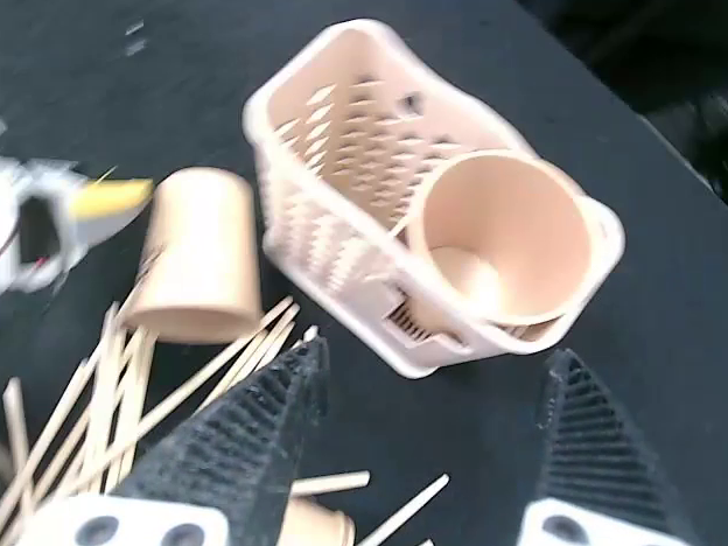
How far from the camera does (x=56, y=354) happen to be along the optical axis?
316 mm

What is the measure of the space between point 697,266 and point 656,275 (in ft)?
0.115

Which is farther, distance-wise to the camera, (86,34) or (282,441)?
(86,34)

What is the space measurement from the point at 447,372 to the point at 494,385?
0.032 meters

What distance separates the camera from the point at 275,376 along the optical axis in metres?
0.112

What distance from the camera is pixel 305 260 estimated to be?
30.4 cm

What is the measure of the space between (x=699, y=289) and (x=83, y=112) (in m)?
0.444

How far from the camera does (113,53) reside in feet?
1.175

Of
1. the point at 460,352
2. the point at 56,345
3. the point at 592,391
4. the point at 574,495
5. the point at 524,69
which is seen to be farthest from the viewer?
the point at 524,69

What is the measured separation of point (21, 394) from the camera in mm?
309

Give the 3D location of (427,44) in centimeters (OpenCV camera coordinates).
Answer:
(4.7, -16.9, 39.2)

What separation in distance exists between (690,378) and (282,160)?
0.326 metres

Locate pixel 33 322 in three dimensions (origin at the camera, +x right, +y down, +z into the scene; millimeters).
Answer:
(-198, 30, 317)

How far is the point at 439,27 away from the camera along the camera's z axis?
15.64 inches

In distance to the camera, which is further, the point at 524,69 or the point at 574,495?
the point at 524,69

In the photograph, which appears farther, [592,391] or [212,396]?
[212,396]

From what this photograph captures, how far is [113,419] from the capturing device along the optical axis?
312 mm

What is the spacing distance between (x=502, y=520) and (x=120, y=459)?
23.2cm

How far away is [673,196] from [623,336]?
117 millimetres

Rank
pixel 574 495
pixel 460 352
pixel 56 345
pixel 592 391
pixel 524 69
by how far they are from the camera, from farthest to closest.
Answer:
pixel 524 69, pixel 56 345, pixel 460 352, pixel 592 391, pixel 574 495

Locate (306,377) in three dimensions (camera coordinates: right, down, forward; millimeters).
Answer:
(-12, 22, 114)

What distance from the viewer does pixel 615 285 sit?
37.7 centimetres

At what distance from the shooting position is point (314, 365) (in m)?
0.118
